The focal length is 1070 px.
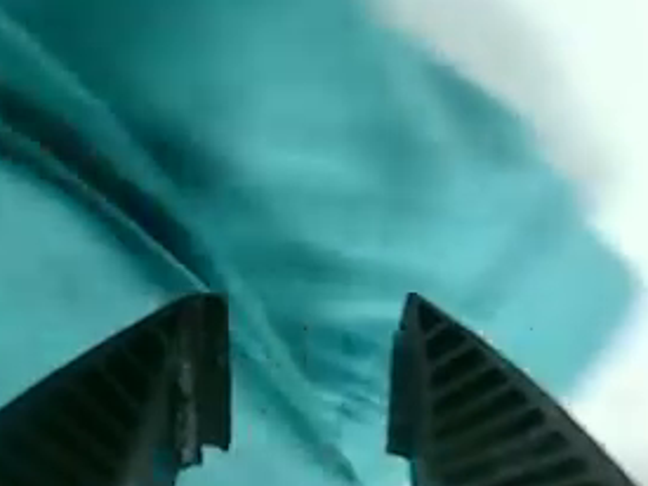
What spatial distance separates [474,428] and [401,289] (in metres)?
0.074

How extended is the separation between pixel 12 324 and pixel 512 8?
0.091m

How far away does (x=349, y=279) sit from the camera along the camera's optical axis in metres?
0.179

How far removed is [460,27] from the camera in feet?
0.541

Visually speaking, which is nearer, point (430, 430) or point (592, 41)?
point (430, 430)

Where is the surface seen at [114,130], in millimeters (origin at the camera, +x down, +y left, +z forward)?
(-17, 31, 157)

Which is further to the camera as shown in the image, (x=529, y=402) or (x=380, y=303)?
(x=380, y=303)

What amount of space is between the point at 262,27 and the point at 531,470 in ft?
0.268

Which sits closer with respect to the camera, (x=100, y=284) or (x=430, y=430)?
(x=430, y=430)

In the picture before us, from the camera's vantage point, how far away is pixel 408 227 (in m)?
0.176

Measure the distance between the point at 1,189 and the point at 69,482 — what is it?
0.068 metres

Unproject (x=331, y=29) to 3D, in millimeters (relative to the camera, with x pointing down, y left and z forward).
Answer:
(-32, -1, 160)

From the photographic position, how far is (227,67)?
15.8cm

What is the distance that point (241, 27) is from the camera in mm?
157

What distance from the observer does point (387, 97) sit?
16.6cm

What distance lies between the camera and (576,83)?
0.172m

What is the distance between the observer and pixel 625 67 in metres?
0.172

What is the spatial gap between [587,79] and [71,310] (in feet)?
0.293

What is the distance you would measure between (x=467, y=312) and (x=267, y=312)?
3.5 cm

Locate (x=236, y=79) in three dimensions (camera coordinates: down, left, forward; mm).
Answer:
(-25, 13, 159)

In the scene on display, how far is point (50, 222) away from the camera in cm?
15.9
